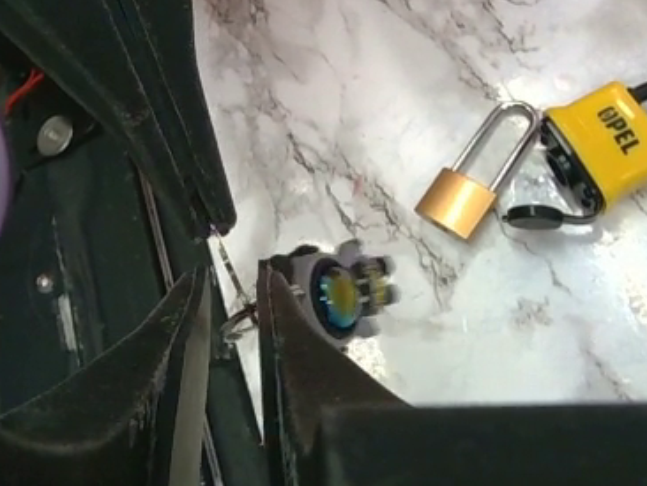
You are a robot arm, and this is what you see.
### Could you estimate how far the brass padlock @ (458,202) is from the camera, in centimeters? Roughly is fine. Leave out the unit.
32

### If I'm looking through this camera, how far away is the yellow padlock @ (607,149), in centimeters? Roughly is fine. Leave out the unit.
29

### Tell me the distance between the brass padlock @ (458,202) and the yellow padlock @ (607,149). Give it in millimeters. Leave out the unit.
66

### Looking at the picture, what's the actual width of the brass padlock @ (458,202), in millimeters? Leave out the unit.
25

